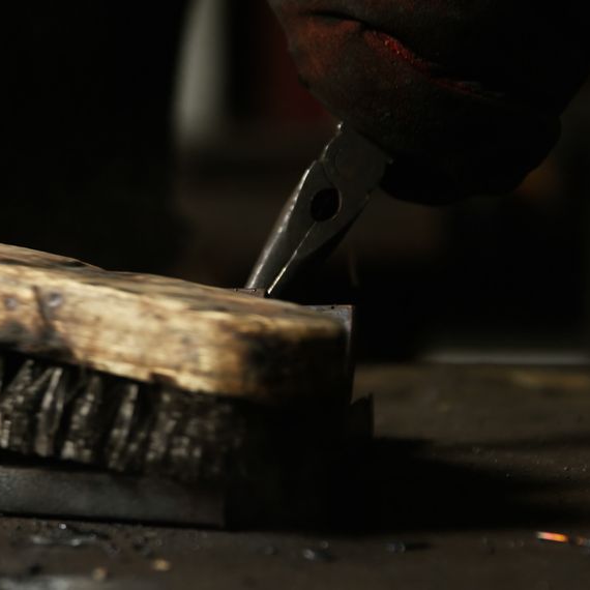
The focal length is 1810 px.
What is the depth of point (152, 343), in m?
0.443
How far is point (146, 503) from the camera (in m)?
0.468
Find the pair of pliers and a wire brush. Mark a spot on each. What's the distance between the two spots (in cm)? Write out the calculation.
Pair of pliers: at (319, 210), depth ≈ 55.4 cm
Wire brush: at (32, 345), depth ≈ 46.1 cm
Offset across the image ≈ 9.5 cm
Depth offset = 55.4 − 46.1 = 9.3 cm
Total distance = √(offset across the image² + depth offset²) = √(9.5² + 9.3²) = 13.3 cm
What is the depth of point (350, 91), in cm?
54.4
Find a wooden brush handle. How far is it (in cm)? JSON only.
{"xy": [31, 304], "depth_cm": 46.1}
